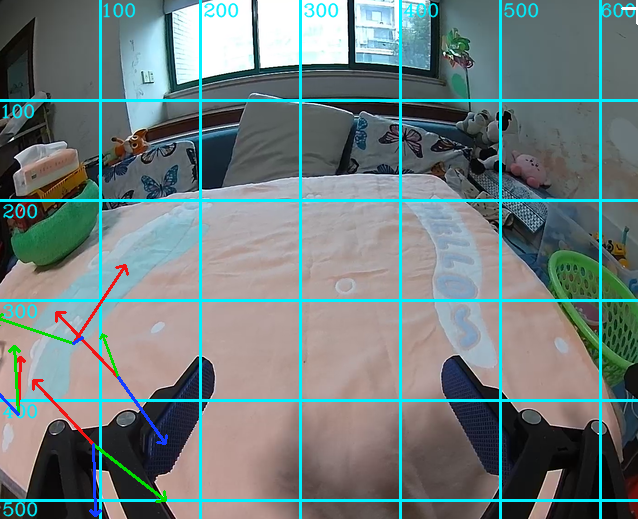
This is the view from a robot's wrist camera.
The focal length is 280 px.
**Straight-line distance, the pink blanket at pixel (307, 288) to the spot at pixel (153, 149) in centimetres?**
About 126.5 cm apart.

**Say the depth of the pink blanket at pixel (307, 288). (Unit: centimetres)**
The pink blanket at pixel (307, 288) sits about 33.1 cm away.

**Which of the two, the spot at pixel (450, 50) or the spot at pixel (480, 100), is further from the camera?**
The spot at pixel (480, 100), I'd say.

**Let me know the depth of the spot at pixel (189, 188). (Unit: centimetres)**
Estimated at 122.3 cm.

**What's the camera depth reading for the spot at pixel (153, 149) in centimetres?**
It's roughly 113.6 cm from the lens.

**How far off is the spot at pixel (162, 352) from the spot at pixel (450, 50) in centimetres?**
Looks like 172.8 cm.

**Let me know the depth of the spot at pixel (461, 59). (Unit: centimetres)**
It's roughly 110.9 cm from the lens.

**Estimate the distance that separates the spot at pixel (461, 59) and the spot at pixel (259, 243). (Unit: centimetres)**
It comes to 153.6 cm.

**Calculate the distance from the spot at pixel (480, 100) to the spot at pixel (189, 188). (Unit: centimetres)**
roughly 167.8 cm

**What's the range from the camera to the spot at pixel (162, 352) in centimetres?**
Around 25.9 cm.

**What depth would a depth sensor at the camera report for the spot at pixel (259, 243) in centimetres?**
That's 42.0 cm.

